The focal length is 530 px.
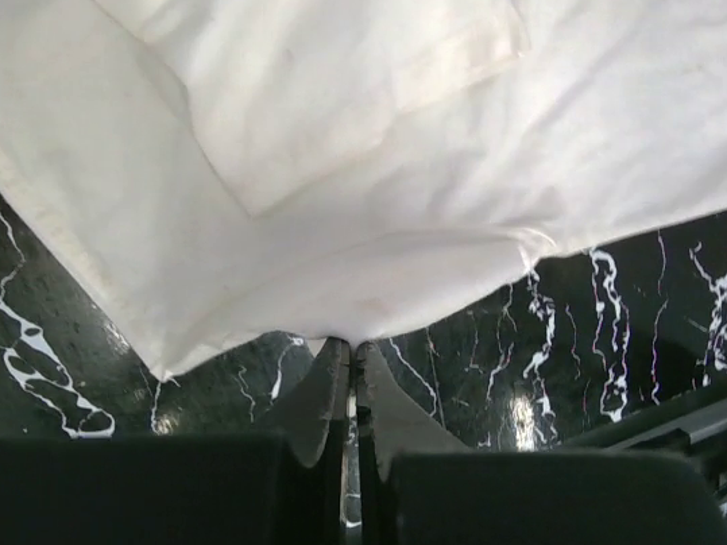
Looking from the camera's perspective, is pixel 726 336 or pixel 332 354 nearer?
pixel 332 354

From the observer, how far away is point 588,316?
365 mm

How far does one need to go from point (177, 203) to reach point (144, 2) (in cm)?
9.2

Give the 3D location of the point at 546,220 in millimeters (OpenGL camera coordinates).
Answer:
(114, 32, -327)

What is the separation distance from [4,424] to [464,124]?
0.298 m

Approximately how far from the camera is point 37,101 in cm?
24.0

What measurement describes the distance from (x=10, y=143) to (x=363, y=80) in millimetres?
170

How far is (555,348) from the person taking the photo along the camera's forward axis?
36.5 cm

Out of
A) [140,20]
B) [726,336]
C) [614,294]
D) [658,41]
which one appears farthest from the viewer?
[726,336]

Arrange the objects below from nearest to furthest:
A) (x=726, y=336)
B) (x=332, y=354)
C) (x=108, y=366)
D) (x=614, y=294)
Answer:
(x=332, y=354)
(x=108, y=366)
(x=614, y=294)
(x=726, y=336)

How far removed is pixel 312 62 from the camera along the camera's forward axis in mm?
263

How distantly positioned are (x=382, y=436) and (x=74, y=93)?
9.40 inches

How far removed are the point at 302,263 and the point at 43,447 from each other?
0.251 metres

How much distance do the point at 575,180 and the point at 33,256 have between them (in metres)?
0.306

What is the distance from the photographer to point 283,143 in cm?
26.6

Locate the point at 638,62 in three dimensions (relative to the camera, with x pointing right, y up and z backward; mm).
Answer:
(166, 126, -317)

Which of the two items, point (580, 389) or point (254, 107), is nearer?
point (254, 107)

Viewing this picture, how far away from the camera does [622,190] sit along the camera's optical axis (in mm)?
337

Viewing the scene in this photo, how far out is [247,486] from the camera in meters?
0.033

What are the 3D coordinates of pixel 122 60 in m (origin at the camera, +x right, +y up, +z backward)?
(-0.112, 0.099, -0.244)

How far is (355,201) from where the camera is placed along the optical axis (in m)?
0.286

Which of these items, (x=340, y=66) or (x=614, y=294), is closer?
(x=340, y=66)

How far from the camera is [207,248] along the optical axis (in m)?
0.270
